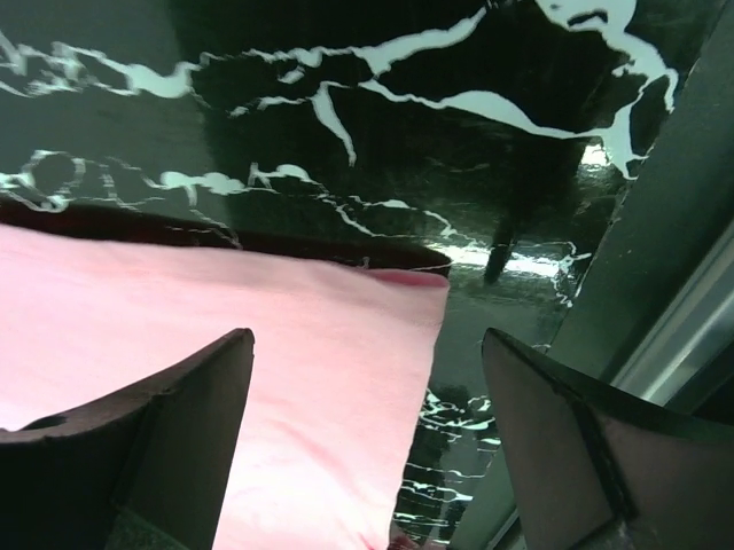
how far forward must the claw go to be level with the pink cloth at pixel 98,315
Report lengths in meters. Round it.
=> I'd say 0.04 m.
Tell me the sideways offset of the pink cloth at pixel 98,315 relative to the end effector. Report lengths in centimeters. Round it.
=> Probably 13 cm to the left.
